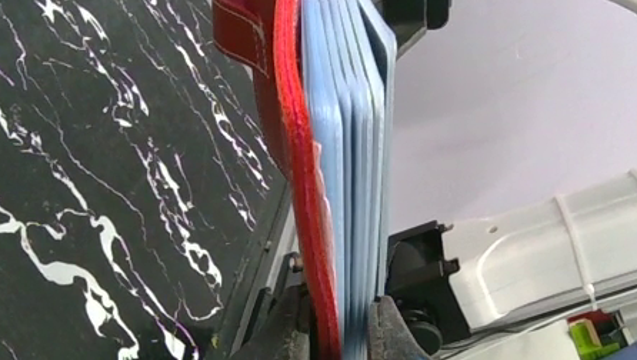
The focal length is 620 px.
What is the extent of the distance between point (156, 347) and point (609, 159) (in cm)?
55.2

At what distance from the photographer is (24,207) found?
29.5cm

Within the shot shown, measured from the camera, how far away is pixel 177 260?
39.3cm

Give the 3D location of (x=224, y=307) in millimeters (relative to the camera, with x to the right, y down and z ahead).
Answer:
(-64, 89, 426)

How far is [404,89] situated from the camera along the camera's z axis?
0.671 meters

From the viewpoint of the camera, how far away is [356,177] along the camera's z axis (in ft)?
0.372

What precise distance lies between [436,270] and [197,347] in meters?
0.162

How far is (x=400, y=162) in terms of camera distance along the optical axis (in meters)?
0.714

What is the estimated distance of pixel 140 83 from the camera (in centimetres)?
43.8

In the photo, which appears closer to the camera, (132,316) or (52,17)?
(132,316)

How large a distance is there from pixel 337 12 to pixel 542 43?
568 mm

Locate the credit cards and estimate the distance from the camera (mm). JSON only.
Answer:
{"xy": [344, 126], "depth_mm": 110}

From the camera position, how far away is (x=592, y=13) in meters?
0.611

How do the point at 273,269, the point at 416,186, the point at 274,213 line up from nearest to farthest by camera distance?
1. the point at 273,269
2. the point at 274,213
3. the point at 416,186

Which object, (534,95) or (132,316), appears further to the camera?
(534,95)

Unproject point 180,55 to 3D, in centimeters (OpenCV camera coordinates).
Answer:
(-11.0, -10.0, 51.4)

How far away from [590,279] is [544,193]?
33.5cm

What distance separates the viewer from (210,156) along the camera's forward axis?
49.4cm
